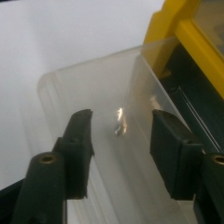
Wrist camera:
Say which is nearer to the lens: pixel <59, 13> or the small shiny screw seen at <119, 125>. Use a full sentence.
Checking pixel <59, 13> against the small shiny screw seen at <119, 125>, the one with less depth is the small shiny screw seen at <119, 125>.
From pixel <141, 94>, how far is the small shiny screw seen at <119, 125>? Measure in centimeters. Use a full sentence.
Measured in 3D, the distance from pixel <141, 94> to the small shiny screw seen at <119, 125> is 6.4 cm.
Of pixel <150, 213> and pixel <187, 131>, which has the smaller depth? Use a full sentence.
Between pixel <150, 213> and pixel <187, 131>, the one more in the foreground is pixel <187, 131>.
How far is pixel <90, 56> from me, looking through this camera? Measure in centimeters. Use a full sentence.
From the viewpoint of this photo, pixel <90, 56> is 27.9 cm away.
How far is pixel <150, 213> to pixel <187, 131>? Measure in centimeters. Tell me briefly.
Straight-line distance, pixel <150, 213> to pixel <187, 131>: 14.2 cm.
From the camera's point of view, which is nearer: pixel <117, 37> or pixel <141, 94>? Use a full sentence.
Looking at pixel <117, 37> and pixel <141, 94>, what sits nearer the lens is pixel <141, 94>.
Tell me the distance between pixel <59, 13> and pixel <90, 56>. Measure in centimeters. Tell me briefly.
Pixel <59, 13> and pixel <90, 56> sit about 9.8 cm from each other.
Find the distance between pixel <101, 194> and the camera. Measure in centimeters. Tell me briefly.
Measured from the camera, pixel <101, 194> is 19.7 cm away.
